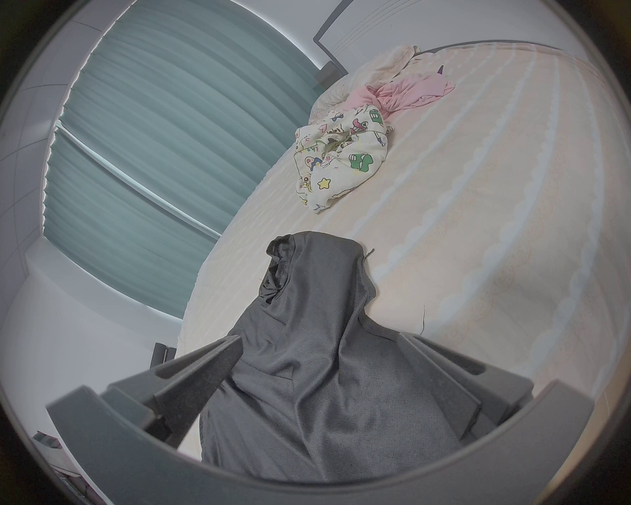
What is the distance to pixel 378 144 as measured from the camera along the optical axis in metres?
0.25

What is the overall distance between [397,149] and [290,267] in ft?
0.92

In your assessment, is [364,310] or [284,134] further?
[284,134]

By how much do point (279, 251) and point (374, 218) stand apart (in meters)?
0.20

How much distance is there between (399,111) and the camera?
310mm

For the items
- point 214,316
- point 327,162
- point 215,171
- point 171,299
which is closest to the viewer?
point 327,162

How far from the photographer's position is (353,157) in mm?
273

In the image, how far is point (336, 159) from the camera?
0.30 meters

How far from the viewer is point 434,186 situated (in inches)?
6.79

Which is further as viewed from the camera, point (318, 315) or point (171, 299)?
point (171, 299)

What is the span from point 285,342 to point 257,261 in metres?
0.27

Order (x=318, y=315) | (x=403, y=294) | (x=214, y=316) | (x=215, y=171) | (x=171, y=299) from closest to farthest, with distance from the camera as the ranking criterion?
(x=403, y=294) < (x=318, y=315) < (x=214, y=316) < (x=215, y=171) < (x=171, y=299)

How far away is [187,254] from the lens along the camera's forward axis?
1.57 m

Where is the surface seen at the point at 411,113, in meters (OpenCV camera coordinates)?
(0.210, -0.303, 0.275)

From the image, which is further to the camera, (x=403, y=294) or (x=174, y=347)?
(x=174, y=347)

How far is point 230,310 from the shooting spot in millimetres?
418

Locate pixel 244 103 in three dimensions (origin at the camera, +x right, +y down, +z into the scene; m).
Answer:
(-0.573, -1.209, 1.045)

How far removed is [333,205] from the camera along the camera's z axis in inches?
12.01

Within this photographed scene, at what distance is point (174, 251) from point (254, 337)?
1.86 m

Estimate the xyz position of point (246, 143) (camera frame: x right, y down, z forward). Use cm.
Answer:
(-57.6, -92.2, 123.7)

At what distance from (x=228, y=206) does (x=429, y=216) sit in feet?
5.48

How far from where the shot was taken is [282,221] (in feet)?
1.46

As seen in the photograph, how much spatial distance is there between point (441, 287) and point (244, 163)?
1615mm
